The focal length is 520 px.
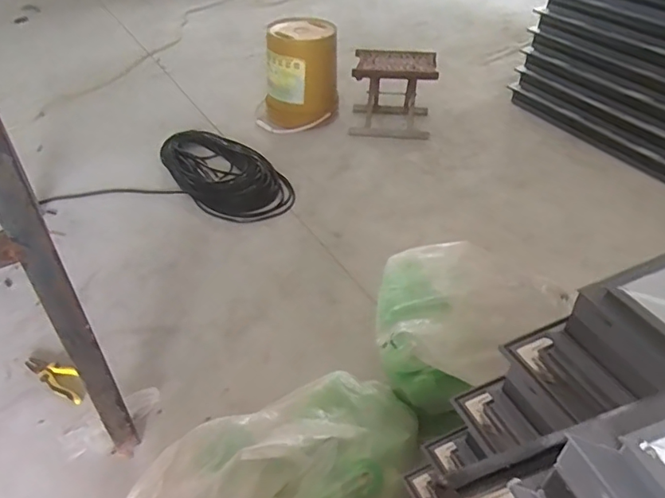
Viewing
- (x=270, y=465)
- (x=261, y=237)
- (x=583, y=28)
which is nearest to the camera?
(x=270, y=465)

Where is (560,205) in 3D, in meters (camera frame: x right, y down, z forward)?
(0.727, -0.139, 1.689)

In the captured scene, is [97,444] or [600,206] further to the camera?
[600,206]

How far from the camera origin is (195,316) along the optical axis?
1326 millimetres

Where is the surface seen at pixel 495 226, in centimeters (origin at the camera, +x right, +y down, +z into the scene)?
(51.1, -7.1, 165.1)

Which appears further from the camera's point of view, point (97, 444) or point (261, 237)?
point (261, 237)

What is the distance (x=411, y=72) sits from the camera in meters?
1.925

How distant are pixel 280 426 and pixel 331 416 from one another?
0.330ft

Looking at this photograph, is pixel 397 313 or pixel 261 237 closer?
pixel 397 313

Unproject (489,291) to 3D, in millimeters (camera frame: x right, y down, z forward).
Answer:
(307, 84, 1030)

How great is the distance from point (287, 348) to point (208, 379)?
0.198m

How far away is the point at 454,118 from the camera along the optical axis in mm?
2172

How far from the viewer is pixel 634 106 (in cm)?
184.5

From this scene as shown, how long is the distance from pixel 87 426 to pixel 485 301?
845 millimetres

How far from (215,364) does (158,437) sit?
217mm

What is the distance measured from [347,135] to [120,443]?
4.437 ft

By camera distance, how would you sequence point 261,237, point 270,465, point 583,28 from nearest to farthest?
1. point 270,465
2. point 261,237
3. point 583,28

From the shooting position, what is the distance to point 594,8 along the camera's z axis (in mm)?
1872

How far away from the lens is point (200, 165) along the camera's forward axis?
1.776m

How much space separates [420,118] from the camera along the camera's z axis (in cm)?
207.5

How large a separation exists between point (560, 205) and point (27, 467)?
1.595m

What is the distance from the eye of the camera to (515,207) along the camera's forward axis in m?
1.699

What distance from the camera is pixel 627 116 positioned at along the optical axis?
6.139 ft
